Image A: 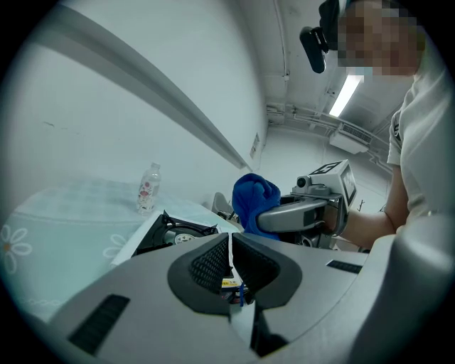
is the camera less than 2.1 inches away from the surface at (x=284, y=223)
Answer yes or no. No.
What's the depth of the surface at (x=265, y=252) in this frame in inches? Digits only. 2.5
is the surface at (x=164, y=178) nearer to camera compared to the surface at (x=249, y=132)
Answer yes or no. Yes.
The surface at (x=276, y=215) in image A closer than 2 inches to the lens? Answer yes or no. No.
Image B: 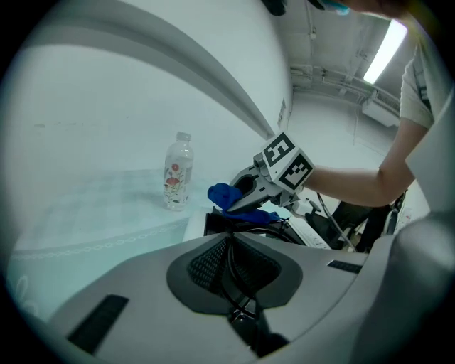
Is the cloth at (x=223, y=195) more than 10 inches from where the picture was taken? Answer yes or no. No.
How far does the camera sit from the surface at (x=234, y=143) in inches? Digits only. 46.1
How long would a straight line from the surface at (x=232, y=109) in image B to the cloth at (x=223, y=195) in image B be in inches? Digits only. 40.1
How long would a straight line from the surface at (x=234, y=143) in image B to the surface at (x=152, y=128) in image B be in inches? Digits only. 33.6
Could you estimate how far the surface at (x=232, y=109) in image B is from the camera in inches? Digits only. 36.5
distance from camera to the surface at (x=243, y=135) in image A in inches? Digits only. 65.3
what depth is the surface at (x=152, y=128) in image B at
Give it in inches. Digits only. 19.1
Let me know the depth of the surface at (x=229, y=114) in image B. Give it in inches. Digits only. 36.4
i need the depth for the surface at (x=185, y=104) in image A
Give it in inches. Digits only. 28.5
